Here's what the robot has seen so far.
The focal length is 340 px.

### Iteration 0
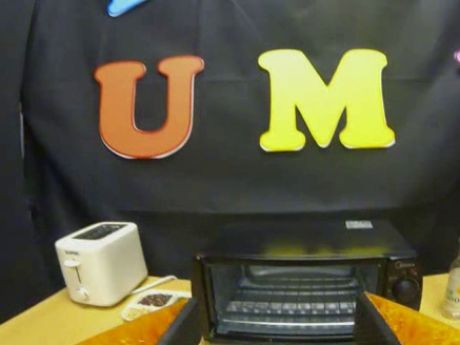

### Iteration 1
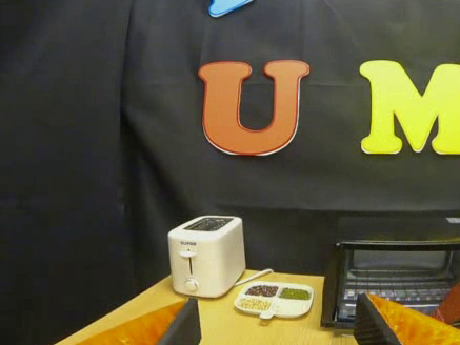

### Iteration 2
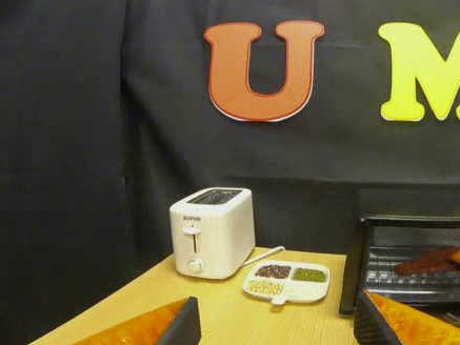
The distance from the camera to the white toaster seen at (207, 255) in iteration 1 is 636 mm.
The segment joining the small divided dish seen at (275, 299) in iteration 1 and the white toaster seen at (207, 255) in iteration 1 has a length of 165 mm.
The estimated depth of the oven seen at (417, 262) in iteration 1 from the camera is 644 mm.
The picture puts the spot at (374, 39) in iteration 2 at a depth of 717 mm.
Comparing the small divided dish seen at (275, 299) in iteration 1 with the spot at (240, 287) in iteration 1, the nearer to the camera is the small divided dish seen at (275, 299) in iteration 1.
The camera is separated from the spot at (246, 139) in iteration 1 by 905 mm.
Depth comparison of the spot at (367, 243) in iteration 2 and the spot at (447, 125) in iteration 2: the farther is the spot at (447, 125) in iteration 2.
